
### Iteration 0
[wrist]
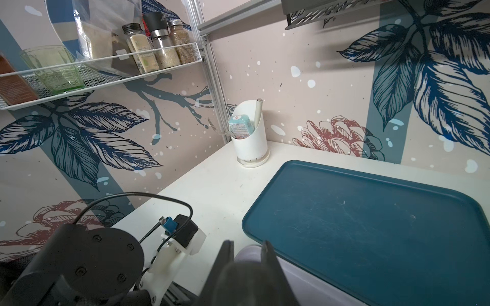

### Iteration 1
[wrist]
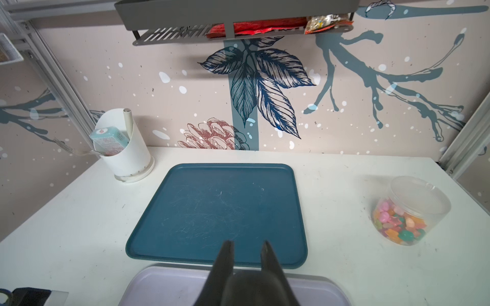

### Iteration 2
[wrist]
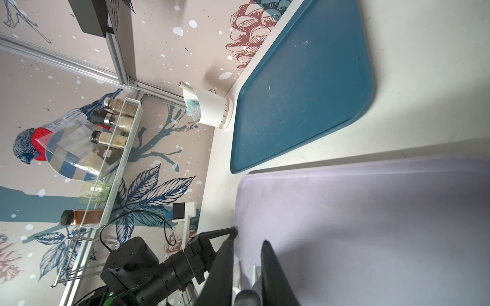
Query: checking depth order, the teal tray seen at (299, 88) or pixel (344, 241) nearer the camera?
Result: pixel (344, 241)
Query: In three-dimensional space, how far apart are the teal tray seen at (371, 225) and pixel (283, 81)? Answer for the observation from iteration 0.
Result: 43 cm
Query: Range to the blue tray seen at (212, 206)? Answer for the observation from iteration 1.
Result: 43 cm
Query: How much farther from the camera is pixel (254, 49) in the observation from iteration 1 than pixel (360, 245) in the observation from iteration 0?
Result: 16 cm
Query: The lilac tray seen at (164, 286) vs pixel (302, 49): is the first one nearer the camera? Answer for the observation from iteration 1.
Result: yes
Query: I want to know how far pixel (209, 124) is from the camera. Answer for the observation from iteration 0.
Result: 76 cm
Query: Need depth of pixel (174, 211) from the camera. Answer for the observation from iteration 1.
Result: 43 cm
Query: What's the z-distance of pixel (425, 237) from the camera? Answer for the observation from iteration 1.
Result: 35 cm
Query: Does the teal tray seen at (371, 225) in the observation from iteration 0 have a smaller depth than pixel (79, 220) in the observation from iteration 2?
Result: yes
